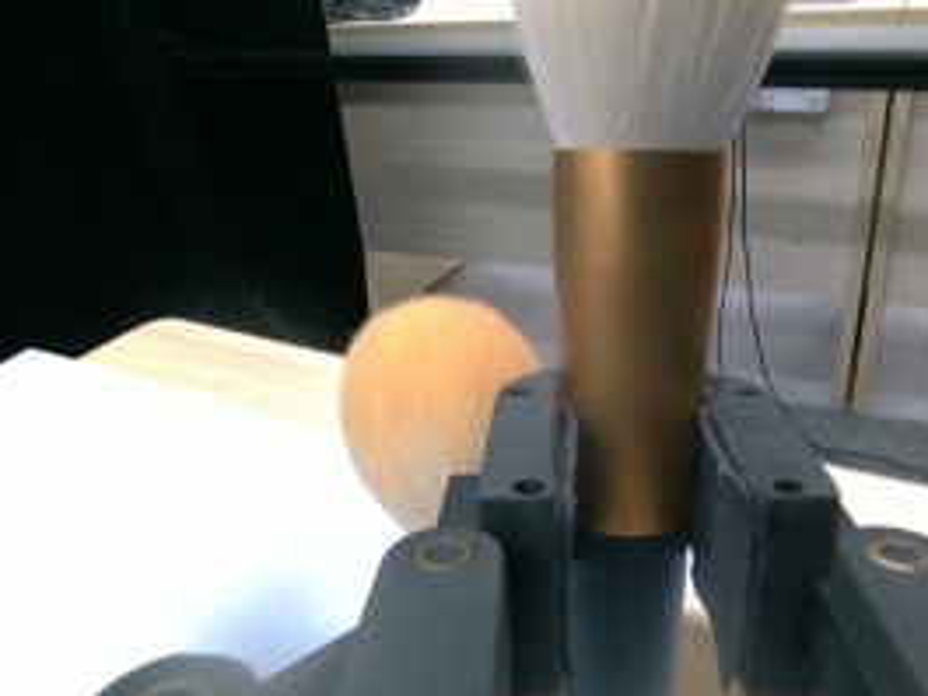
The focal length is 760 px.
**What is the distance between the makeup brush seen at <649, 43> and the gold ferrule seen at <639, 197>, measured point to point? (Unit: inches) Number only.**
0.6

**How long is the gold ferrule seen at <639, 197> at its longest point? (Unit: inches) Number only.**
1.8

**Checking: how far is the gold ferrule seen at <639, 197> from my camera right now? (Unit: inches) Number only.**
3.3

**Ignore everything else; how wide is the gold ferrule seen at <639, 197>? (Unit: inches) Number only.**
0.7

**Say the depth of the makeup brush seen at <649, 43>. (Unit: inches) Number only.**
3.0

